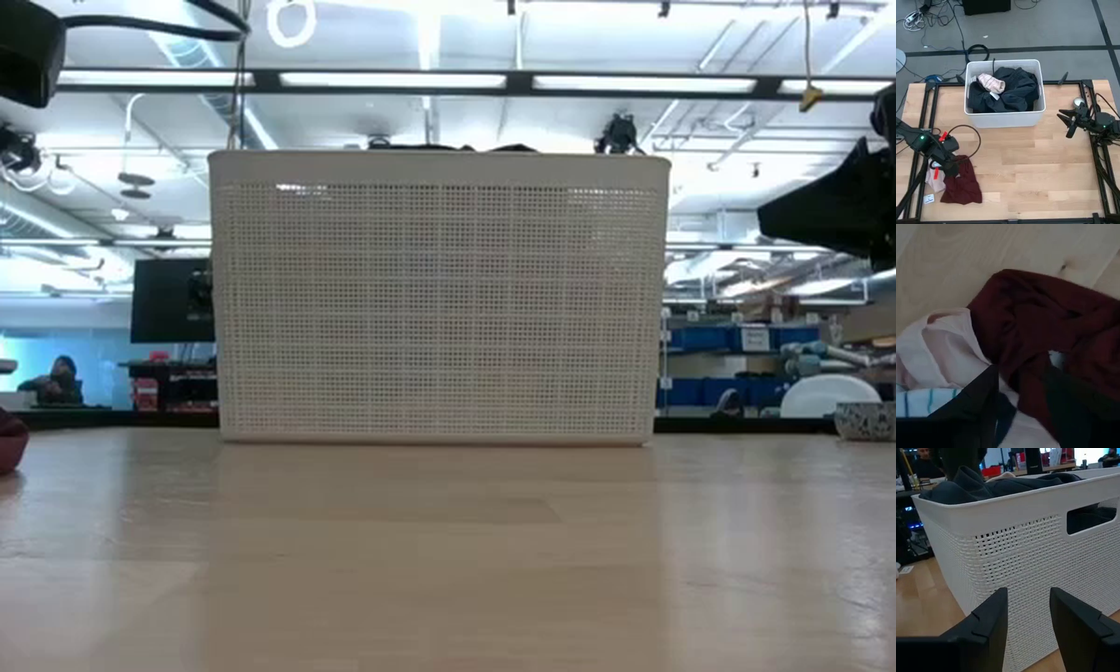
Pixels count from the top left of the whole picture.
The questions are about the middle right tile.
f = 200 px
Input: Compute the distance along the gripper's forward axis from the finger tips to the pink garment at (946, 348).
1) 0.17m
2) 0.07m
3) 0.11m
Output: 2) 0.07m
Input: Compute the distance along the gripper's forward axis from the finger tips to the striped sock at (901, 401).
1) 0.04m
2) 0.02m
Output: 1) 0.04m
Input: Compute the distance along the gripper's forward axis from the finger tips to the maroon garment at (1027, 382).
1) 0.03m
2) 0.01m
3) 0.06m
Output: 3) 0.06m
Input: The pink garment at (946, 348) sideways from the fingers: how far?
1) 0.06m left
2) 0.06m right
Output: 1) 0.06m left
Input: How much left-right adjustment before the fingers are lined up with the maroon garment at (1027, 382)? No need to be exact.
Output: 0.01m right
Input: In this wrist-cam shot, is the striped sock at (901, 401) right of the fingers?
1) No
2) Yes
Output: 1) No
